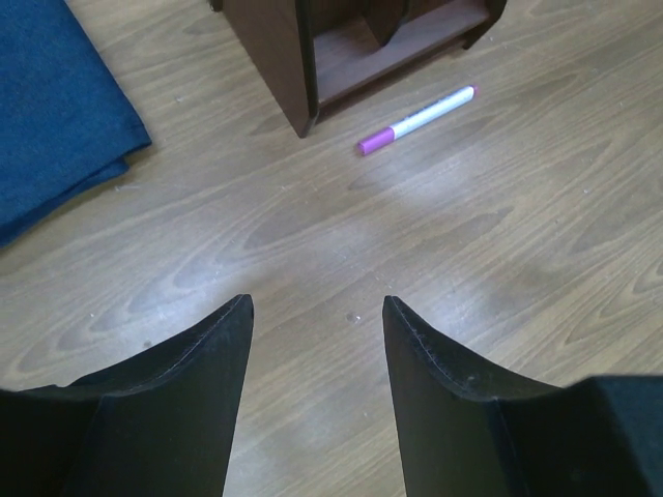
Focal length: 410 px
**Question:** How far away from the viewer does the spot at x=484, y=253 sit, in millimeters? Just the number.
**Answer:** 353

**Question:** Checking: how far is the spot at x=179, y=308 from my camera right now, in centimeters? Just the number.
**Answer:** 29.5

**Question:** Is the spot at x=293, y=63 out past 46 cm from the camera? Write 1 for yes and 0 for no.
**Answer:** 0

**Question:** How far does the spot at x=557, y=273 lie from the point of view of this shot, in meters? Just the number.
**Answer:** 0.367

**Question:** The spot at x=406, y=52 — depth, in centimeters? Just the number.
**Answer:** 30.5

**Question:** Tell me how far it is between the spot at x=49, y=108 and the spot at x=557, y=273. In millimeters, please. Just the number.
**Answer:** 417

